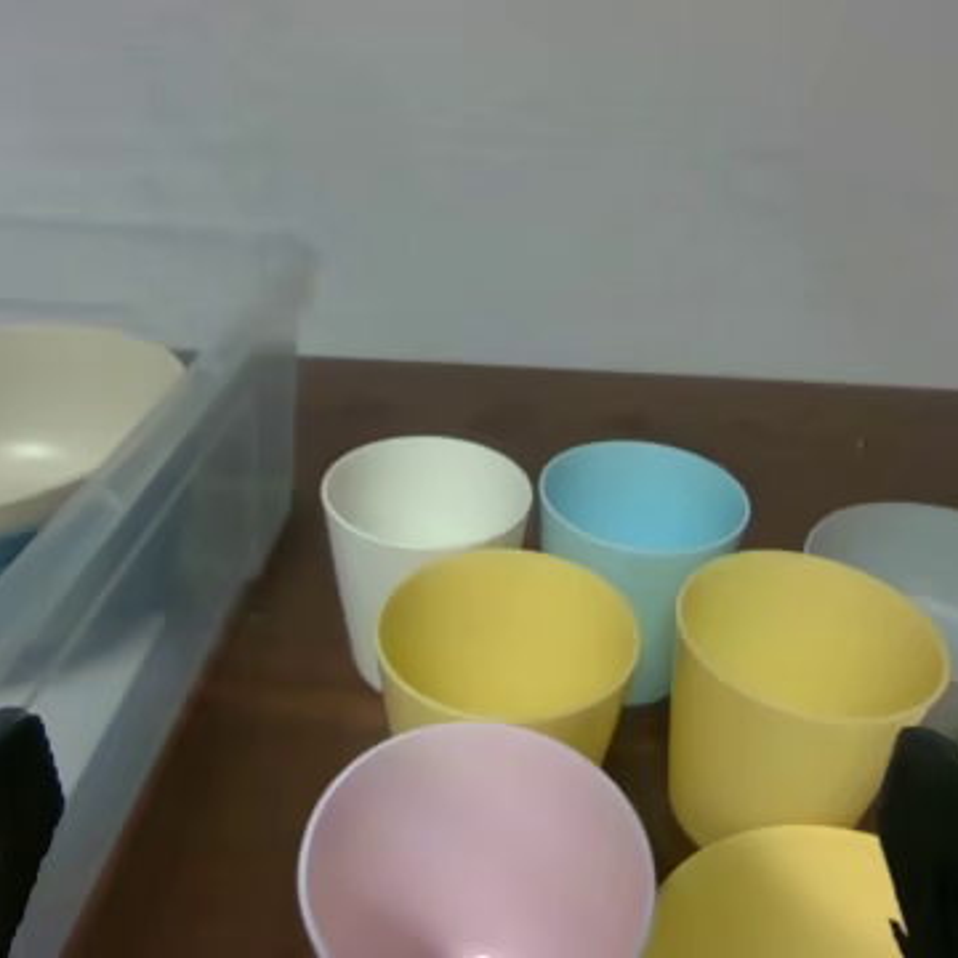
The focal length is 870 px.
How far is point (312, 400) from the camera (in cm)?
56.5
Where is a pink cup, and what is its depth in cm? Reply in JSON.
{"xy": [477, 852], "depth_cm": 23.0}
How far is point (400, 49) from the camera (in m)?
0.512
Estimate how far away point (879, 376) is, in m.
0.599
